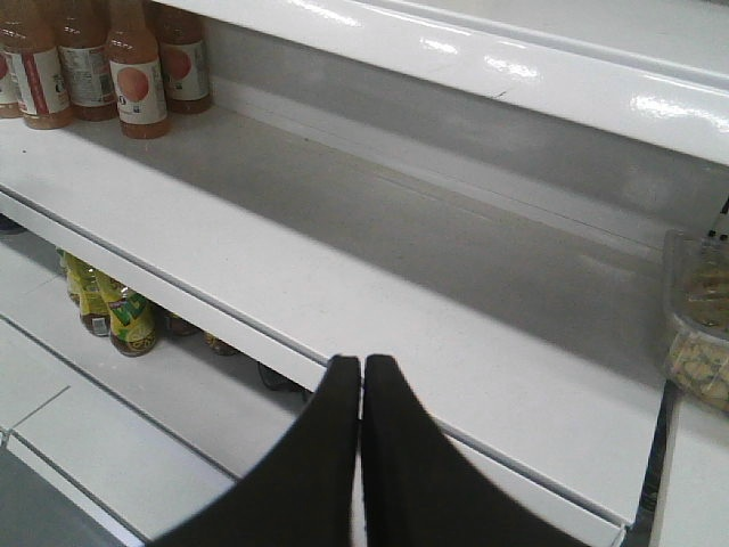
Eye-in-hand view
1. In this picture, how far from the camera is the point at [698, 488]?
417mm
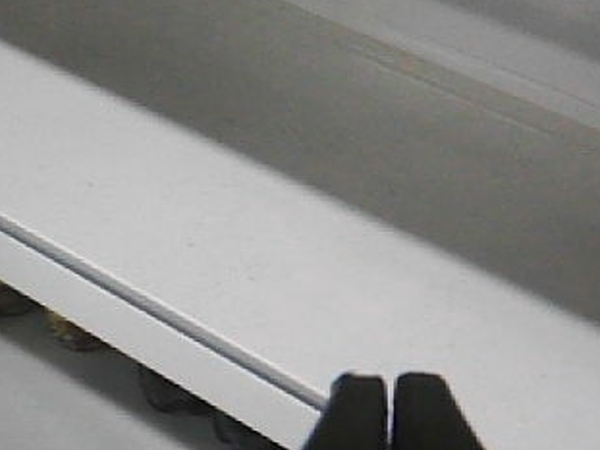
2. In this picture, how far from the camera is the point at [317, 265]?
556mm
